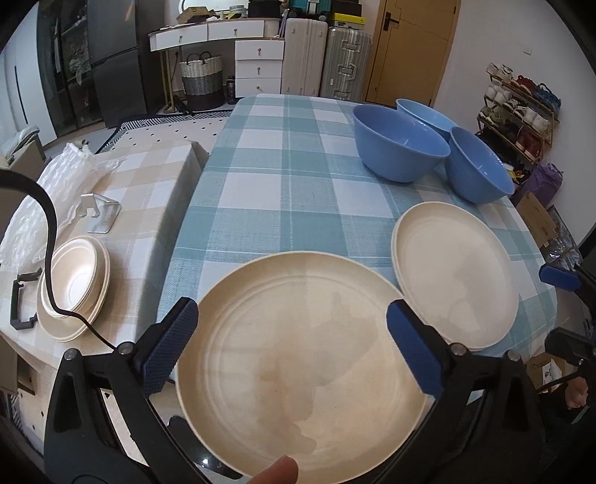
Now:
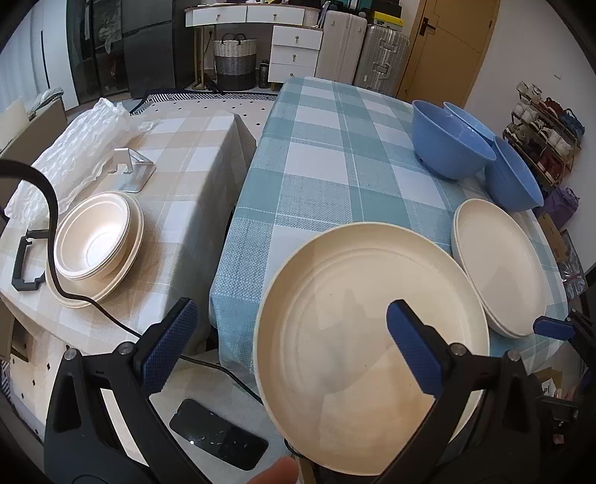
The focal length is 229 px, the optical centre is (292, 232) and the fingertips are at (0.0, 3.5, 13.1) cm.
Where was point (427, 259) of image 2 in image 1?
[354, 279]
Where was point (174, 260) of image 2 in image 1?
[140, 294]
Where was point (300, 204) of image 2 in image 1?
[229, 238]
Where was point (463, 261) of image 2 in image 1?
[401, 273]
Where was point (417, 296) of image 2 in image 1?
[342, 318]
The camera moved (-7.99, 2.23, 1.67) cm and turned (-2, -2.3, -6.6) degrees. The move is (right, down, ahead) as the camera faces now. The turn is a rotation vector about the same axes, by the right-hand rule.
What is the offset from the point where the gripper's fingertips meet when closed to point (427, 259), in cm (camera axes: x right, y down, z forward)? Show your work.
Same point in image 1: (354, 279)
Lens distortion: too large to triangulate
Estimated depth ~ 22.6 cm
Right of the camera ~ 15.4 cm
Down from the camera ~ 3.1 cm
Offset = (right, down, depth) - fingertips = (15.4, 3.1, 22.6) - (0.0, 3.5, 13.1) = (15.4, -0.4, 9.5) cm
If I closed now, would that point be between the fingertips? no
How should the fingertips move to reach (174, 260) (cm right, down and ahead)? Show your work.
Same point in image 1: (140, 294)
Lens distortion: too large to triangulate
Estimated depth ~ 32.2 cm
Right of the camera ~ -18.4 cm
Down from the camera ~ 4.4 cm
Offset = (right, down, depth) - fingertips = (-18.4, 4.4, 32.2) - (0.0, 3.5, 13.1) = (-18.4, 0.9, 19.1) cm
If I closed now, would that point be between the fingertips? no
